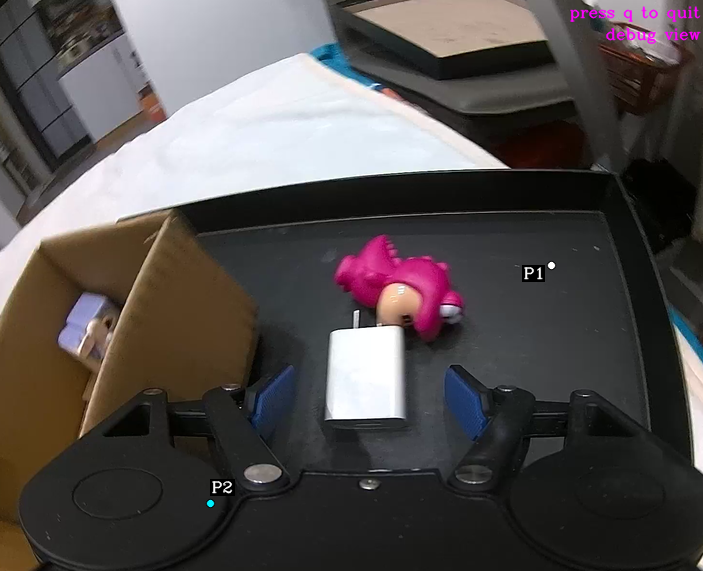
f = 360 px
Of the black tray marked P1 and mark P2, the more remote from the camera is the black tray marked P1.
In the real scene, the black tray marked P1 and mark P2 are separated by 8 inches, point to point.
